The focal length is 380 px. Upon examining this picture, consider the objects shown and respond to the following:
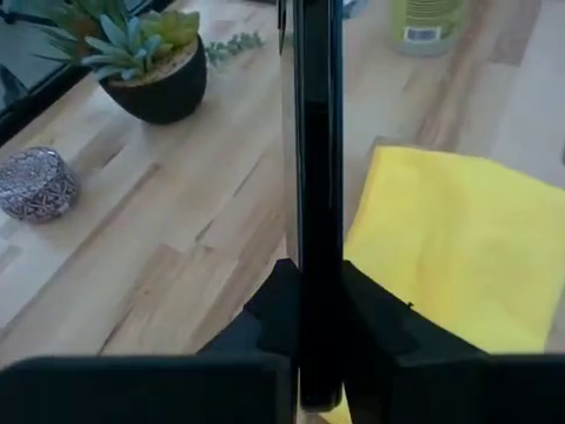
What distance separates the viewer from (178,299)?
0.902 ft

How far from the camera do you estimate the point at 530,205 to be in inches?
10.47

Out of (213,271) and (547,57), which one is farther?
(547,57)

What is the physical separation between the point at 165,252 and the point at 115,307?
0.054 m

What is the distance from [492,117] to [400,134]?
84 millimetres

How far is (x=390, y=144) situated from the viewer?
0.339m

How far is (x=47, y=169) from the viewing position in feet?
1.065

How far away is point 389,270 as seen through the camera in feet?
0.821

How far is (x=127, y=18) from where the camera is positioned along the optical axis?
0.332 m

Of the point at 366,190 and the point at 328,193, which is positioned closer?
the point at 328,193

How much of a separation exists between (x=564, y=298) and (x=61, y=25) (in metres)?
0.434

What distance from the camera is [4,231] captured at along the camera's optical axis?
33.8 centimetres

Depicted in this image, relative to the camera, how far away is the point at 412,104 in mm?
366

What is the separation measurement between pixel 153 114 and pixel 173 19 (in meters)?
0.087

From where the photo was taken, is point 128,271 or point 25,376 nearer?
point 25,376

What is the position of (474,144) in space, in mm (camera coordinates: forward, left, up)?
(326, -165, 58)

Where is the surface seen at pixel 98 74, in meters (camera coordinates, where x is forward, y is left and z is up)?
(0.321, 0.155, 0.116)

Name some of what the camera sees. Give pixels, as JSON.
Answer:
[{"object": "cloth", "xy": [469, 249]}]
